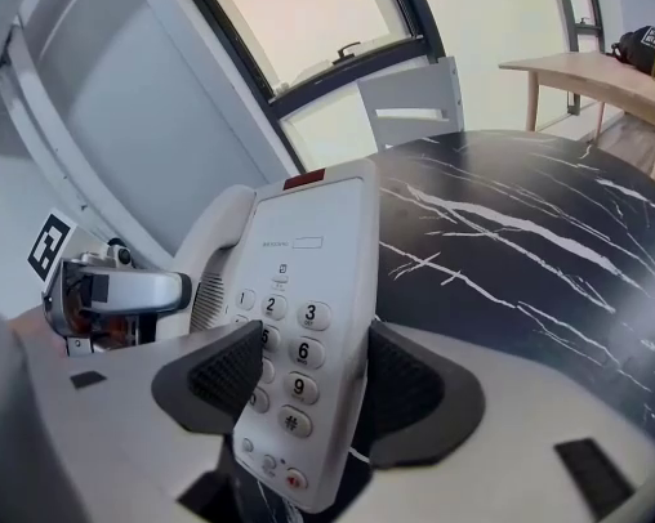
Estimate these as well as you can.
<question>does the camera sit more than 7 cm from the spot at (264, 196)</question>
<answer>yes</answer>
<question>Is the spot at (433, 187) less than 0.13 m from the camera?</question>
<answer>no</answer>
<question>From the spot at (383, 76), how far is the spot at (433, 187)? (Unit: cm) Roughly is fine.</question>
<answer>roughly 41 cm</answer>
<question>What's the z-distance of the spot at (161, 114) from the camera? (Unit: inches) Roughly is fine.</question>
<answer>roughly 18 in</answer>
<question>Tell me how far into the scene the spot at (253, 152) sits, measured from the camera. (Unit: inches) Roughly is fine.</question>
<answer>roughly 25 in</answer>
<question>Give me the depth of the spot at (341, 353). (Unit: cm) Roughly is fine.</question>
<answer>roughly 9 cm</answer>
